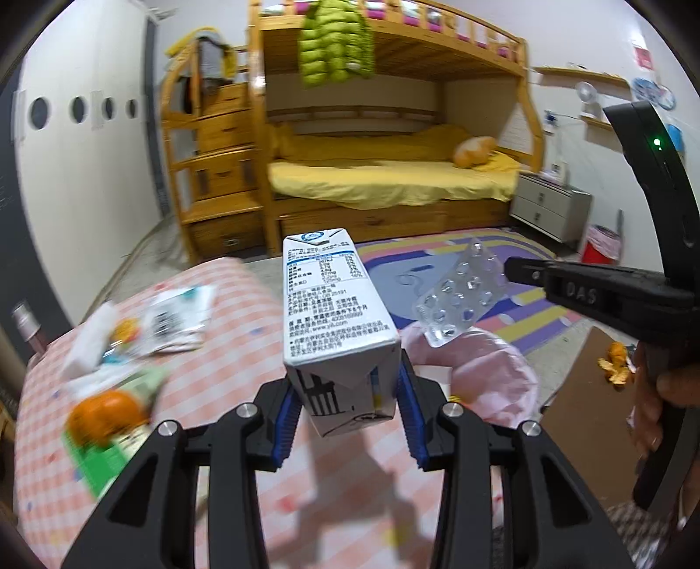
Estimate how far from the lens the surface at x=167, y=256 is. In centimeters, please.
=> Approximately 143.3 cm.
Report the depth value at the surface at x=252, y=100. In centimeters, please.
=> Maybe 89.0 cm.
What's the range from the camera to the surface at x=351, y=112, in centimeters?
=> Depth: 217.5 cm.
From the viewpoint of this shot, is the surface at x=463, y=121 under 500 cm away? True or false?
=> True.
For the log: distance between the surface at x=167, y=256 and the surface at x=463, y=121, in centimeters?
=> Just about 285.8 cm.
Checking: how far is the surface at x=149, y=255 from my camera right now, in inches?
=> Close to 58.1 in.
